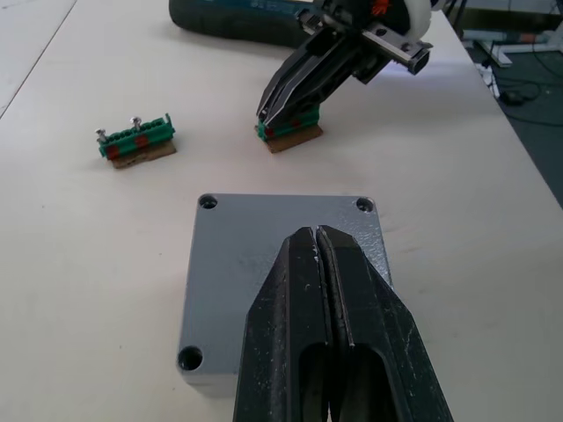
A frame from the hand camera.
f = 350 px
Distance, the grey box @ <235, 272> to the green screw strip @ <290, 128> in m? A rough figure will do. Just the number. 0.15
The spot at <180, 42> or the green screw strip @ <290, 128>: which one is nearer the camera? green screw strip @ <290, 128>
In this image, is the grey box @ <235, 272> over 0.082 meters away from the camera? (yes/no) Yes
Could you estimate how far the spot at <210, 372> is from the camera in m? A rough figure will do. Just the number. 0.11
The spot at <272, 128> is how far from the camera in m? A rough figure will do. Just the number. 0.24
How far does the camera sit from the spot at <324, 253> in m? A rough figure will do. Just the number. 0.08
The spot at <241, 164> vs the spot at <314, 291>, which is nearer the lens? spot at <314, 291>
